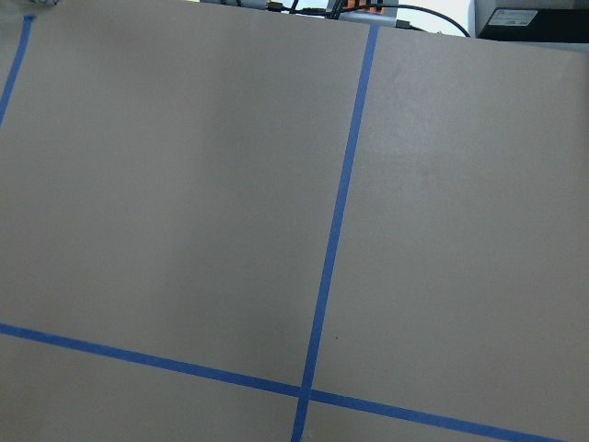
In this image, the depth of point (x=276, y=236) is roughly 44.3 cm.
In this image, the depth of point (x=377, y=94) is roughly 46.6 cm.
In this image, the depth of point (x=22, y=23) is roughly 50.1 cm.
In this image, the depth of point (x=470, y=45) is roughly 47.1 cm.
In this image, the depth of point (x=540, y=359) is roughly 41.0 cm.
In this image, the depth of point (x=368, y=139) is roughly 45.7 cm.
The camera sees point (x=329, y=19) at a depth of 48.4 cm.
